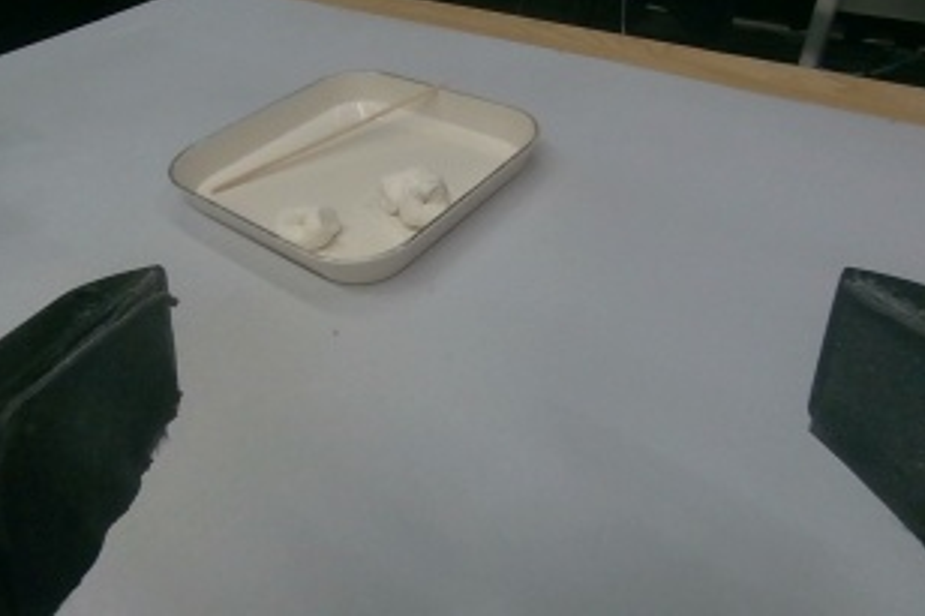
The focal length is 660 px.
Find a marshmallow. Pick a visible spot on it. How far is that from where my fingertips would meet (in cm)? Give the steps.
Where the fingertips would meet: pixel (477, 293), depth ≈ 11.2 cm
Marshmallow: pixel (415, 190), depth ≈ 29.7 cm
Forward = object depth - fingertip depth = 29.7 - 11.2 = 18.5 cm
Right of the fingertips ≈ -1.3 cm
Down from the fingertips ≈ -3.6 cm
Straight-line distance = √(forward² + right² + down²) = √(18.5² + (-1.3)² + (-3.6)²) = 18.9 cm
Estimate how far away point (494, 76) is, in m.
0.426
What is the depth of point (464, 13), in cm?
58.1
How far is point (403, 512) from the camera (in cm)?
19.4
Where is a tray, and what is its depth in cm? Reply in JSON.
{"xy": [367, 127], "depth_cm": 38.2}
